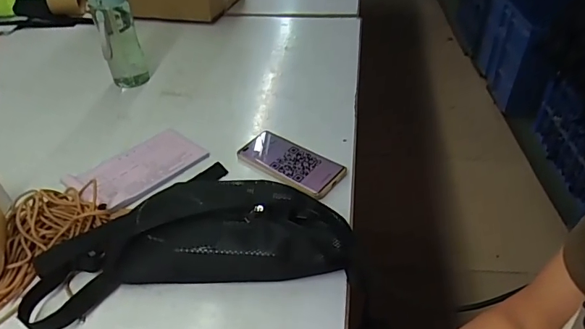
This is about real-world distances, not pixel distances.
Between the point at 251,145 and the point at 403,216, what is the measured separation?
4.849ft

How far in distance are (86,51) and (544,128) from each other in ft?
5.684

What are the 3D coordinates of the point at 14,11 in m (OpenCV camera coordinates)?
(-0.747, -0.411, 1.137)

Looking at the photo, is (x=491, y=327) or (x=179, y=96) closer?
(x=491, y=327)

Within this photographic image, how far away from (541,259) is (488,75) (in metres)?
0.946

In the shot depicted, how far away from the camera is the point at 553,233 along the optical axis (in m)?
2.082

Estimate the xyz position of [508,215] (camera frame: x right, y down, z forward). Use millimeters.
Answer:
(1060, 250, 2080)

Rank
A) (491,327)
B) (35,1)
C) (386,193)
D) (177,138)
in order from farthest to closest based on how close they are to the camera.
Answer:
1. (386,193)
2. (35,1)
3. (177,138)
4. (491,327)

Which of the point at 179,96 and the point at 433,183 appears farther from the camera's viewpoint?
the point at 433,183

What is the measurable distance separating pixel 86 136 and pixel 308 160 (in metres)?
0.438

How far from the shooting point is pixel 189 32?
1.030 meters

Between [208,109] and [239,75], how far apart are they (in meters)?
0.145

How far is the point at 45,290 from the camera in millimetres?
477

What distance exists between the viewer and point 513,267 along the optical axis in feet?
6.631

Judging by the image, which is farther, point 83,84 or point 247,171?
point 83,84

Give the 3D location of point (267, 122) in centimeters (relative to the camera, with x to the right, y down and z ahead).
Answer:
(-4.5, -7.5, 76.8)

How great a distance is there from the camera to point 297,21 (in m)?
1.080

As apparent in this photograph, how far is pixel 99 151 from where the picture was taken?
781mm

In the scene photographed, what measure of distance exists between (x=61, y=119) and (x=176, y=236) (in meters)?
0.462

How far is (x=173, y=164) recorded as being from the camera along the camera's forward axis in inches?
25.88

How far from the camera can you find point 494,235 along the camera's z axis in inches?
80.90

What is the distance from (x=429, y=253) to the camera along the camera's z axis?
1980 mm

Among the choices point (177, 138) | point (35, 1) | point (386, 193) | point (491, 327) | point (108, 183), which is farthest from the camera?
point (386, 193)
